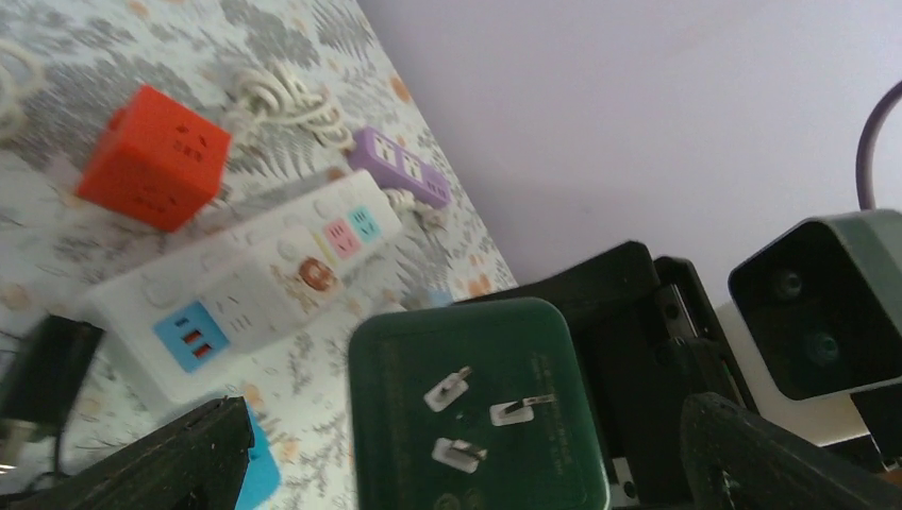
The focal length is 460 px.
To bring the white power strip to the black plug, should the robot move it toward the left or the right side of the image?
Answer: Left
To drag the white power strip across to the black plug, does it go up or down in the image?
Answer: Down
